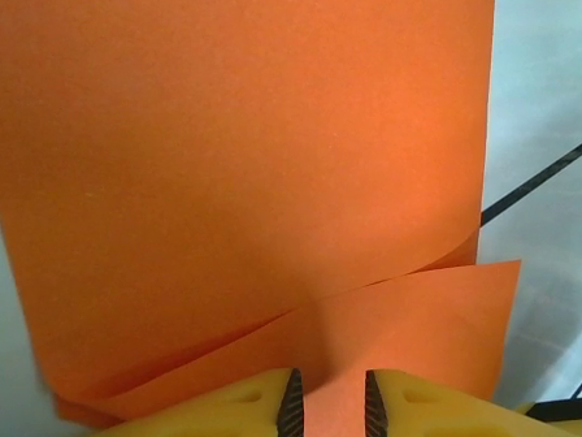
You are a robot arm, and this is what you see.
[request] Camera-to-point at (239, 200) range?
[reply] 8.1 centimetres
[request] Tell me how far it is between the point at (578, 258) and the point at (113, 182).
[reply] 16.2 centimetres
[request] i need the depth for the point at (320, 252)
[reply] 9.3 centimetres
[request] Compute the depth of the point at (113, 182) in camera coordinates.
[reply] 6.9 centimetres
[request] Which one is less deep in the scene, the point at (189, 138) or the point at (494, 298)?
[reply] the point at (189, 138)
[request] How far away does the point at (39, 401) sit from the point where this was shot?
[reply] 6.9 centimetres
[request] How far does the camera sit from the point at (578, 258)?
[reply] 17.2 centimetres
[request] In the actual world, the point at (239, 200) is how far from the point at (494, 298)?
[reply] 8.5 centimetres
